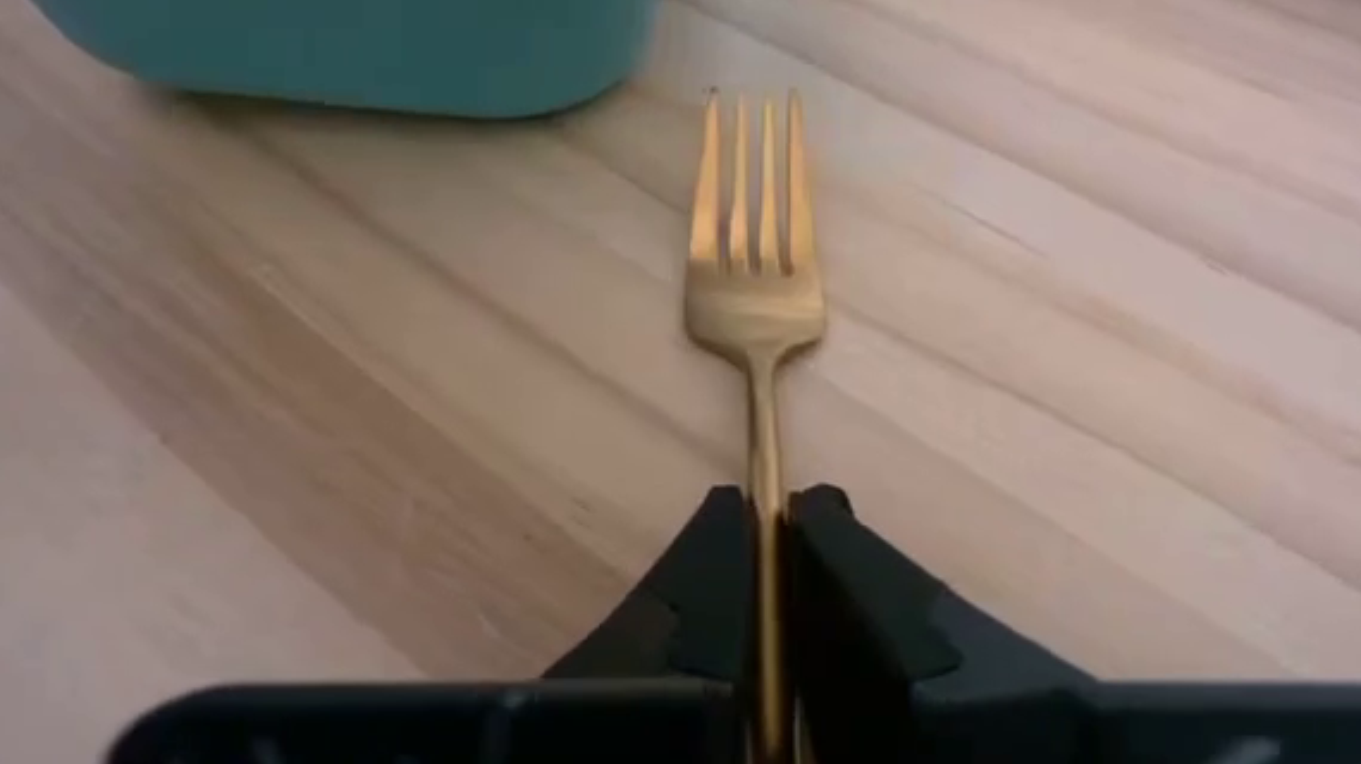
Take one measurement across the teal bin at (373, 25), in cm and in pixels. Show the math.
Actual size ≈ 11.0 cm
Opposite edges: (65, 35), (648, 35)
Apparent size = 648 - 65 = 583 px
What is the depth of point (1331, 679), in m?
0.104
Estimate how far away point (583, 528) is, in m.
0.112
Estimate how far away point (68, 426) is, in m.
0.118
